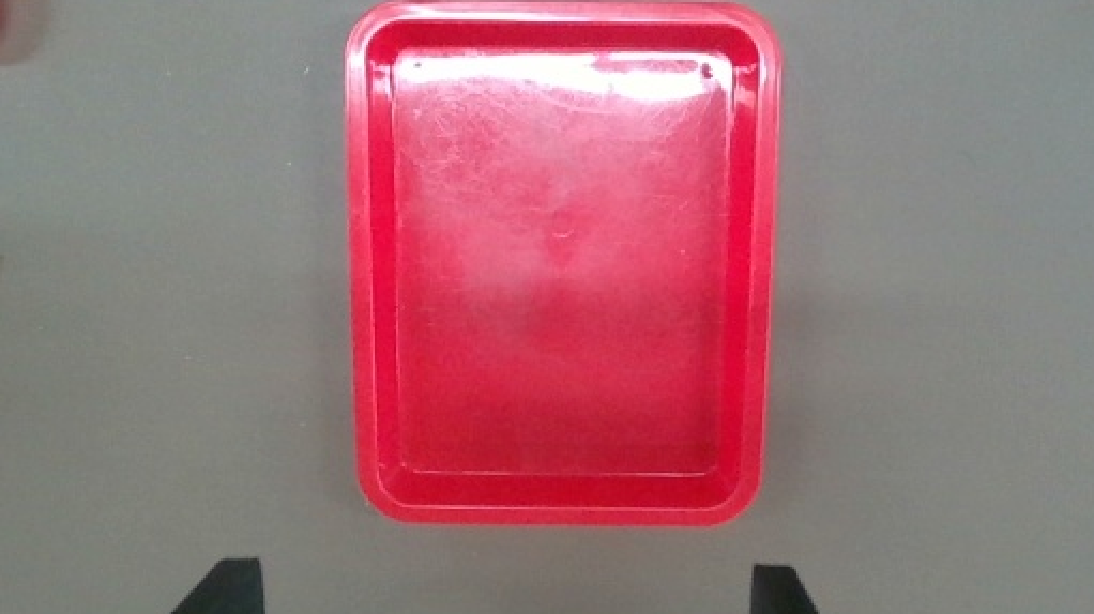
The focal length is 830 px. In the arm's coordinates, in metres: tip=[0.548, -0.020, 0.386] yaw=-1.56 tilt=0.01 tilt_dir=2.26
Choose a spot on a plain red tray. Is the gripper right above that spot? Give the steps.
Plain red tray: pixel (561, 161)
Where the gripper would land: (555, 298)
Gap right in the picture ≈ 0.005 m
Gap up in the picture ≈ 0.090 m
Picture right, in the arm's axes = (cos(yaw), sin(yaw)) = (cos(-1.56), sin(-1.56)) = (0.011, -1.000)
Picture up, in the arm's axes = (-sin(yaw), cos(yaw)) = (1.000, 0.011)
Move = gap right × picture right + gap up × picture up = 0.005 × (0.011, -1.000) + 0.090 × (1.000, 0.011) = (0.090, -0.004) m
Goal = tip + move = (0.548, -0.020) + (0.090, -0.004) = (0.638, -0.024) m
Length of the move = √(0.090² + (-0.004)²) = 0.090 m
Lined up (within 0.02 m)? 0.090 ≥ 0.02, so no
